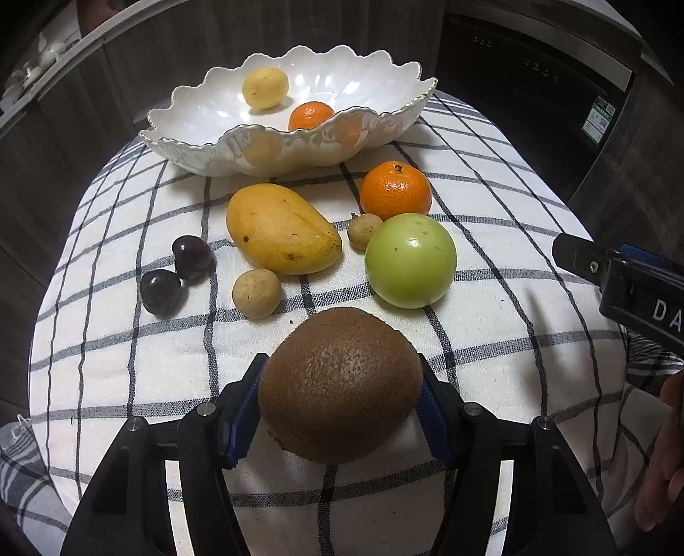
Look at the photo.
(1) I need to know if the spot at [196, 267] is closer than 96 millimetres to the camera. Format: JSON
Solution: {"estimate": false}
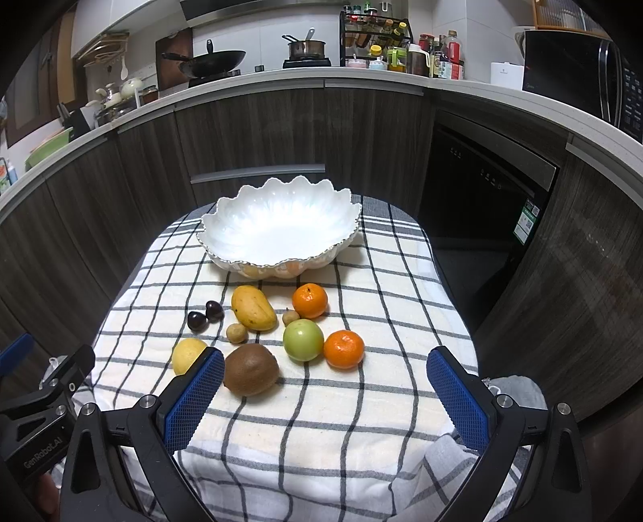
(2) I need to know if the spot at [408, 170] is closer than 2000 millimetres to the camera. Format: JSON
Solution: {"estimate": true}
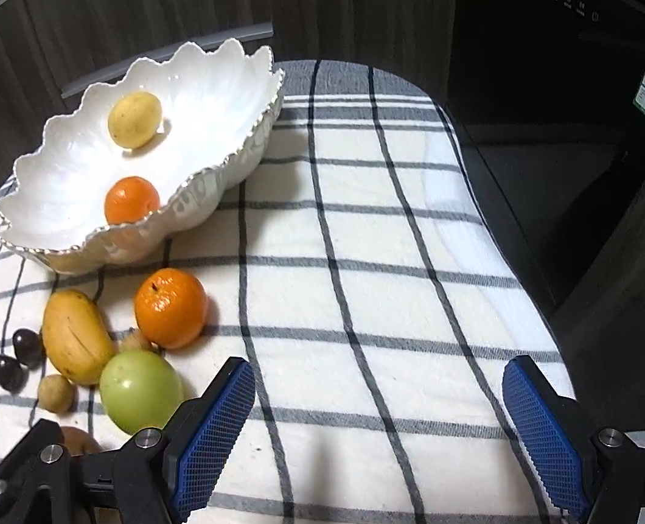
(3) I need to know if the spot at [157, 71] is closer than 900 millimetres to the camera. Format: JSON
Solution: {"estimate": true}
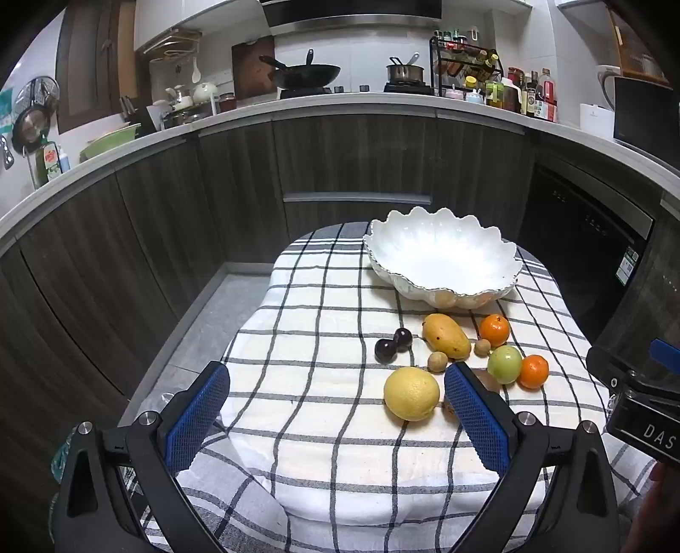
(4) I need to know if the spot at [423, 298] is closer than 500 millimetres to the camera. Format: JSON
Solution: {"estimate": true}
